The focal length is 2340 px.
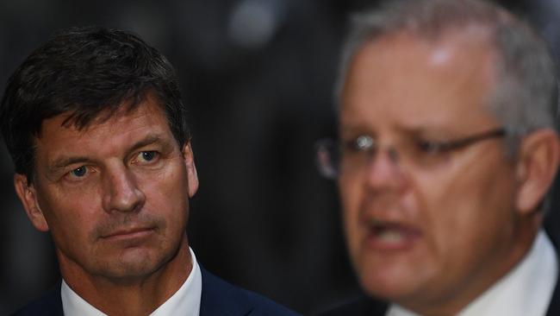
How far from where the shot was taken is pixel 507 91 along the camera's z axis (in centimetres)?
541

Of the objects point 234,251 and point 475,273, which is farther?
point 234,251

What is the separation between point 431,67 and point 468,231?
15.3 inches

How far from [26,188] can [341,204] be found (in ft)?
10.1

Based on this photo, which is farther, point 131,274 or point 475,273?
point 131,274

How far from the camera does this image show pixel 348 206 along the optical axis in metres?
5.59

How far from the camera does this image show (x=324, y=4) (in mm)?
18156

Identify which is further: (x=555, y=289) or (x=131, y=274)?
(x=131, y=274)

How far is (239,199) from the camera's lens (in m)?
17.5

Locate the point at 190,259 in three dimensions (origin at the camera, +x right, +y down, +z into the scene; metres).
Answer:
(-0.32, 0.36, 8.34)

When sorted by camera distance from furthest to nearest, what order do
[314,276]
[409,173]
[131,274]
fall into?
[314,276]
[131,274]
[409,173]

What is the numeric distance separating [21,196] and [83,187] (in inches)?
30.9

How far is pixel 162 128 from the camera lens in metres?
8.15

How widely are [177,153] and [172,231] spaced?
0.43 m

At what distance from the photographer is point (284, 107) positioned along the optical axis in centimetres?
1766

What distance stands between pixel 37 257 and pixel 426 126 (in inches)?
471

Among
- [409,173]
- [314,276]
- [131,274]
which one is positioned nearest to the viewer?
[409,173]

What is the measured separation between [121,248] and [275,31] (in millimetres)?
10086

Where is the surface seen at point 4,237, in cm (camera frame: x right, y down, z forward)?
(-204, 59, 1739)

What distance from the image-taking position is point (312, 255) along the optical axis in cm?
1747

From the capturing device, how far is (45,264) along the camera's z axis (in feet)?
56.6

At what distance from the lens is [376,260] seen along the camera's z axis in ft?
17.8

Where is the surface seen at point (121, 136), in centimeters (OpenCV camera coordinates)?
(-53, -7, 790)
